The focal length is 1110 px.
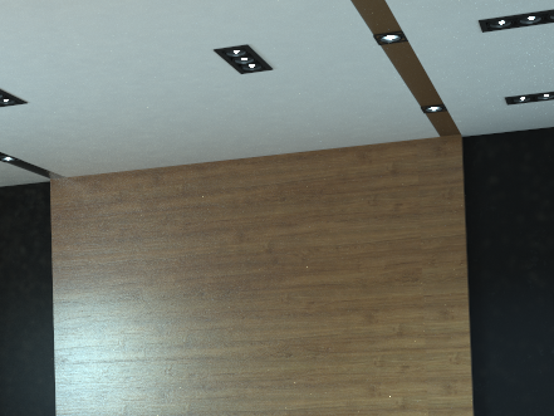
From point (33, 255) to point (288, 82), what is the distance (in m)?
4.57

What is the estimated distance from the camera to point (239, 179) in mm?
11615

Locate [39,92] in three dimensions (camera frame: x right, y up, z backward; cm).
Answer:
(-188, 91, -886)

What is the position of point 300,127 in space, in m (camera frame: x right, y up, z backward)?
(0.21, 0.73, -10.46)

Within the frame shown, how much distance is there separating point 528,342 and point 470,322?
57 cm

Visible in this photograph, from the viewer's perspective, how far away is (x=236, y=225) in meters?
11.6

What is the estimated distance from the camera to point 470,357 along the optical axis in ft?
35.1

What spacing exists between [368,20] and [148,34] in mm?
1462

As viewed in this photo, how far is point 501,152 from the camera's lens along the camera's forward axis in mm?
11025

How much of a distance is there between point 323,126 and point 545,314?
2748 mm

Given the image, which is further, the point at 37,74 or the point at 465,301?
the point at 465,301

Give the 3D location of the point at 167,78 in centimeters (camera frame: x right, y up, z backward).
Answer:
(-84, 98, -868)

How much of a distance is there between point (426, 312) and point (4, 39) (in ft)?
16.9

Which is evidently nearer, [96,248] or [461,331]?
[461,331]

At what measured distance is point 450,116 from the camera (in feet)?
33.9

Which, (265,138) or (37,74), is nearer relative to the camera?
(37,74)

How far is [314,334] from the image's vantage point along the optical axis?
11.1 meters

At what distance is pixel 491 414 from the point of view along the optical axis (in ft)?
35.0

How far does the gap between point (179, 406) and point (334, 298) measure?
1.98 meters

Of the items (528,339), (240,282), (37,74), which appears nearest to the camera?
(37,74)

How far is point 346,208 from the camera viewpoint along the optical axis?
36.9 feet

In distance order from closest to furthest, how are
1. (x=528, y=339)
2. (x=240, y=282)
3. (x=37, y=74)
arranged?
(x=37, y=74) < (x=528, y=339) < (x=240, y=282)

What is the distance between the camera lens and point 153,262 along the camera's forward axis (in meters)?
11.7
